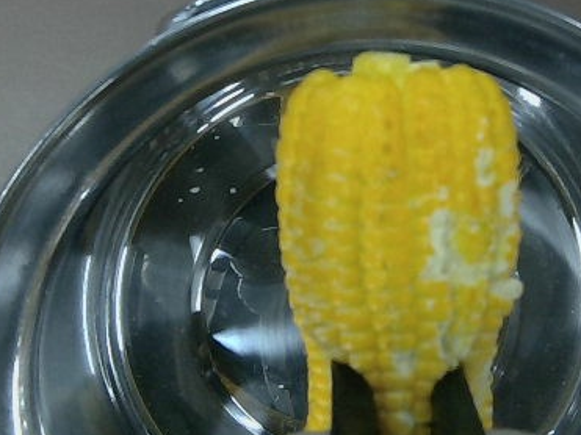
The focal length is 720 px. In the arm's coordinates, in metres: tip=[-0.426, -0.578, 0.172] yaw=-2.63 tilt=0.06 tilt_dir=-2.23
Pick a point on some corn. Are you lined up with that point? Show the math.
Corn: at (398, 150)
Going straight down, the gripper lands at: (393, 401)
Error right in the picture ~ 0.000 m
Error up in the picture ~ 0.057 m
Picture right, in the arm's axes = (cos(yaw), sin(yaw)) = (cos(-2.63), sin(-2.63)) = (-0.872, -0.490)
Picture up, in the arm's axes = (-sin(yaw), cos(yaw)) = (0.490, -0.872)
Move = error right * picture right + error up * picture up = 0.000 * (-0.872, -0.490) + 0.057 * (0.490, -0.872) = (0.028, -0.050) m
Target = tip + move = (-0.426, -0.578) + (0.028, -0.050) = (-0.398, -0.628) m
Length of the move = sqrt(0.028**2 + (-0.050)**2) = 0.057 m
Lined up (within 0.02 m)? 0.057 >= 0.02, so no
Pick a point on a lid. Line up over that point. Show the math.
Lid: at (126, 346)
Going straight down, the gripper lands at: (393, 401)
Error right in the picture ~ -0.086 m
Error up in the picture ~ -0.026 m, ignoring height (the point only appears above the landing spot because of the viewpoint)
Picture right, in the arm's axes = (cos(yaw), sin(yaw)) = (cos(-2.63), sin(-2.63)) = (-0.872, -0.490)
Picture up, in the arm's axes = (-sin(yaw), cos(yaw)) = (0.490, -0.872)
Move = error right * picture right + error up * picture up = -0.086 * (-0.872, -0.490) + (-0.026) * (0.490, -0.872) = (0.062, 0.065) m
Target = tip + move = (-0.426, -0.578) + (0.062, 0.065) = (-0.364, -0.513) m
Length of the move = sqrt(0.062**2 + 0.065**2) = 0.090 m
Lined up already (within 0.02 m)? 0.090 >= 0.02, so no
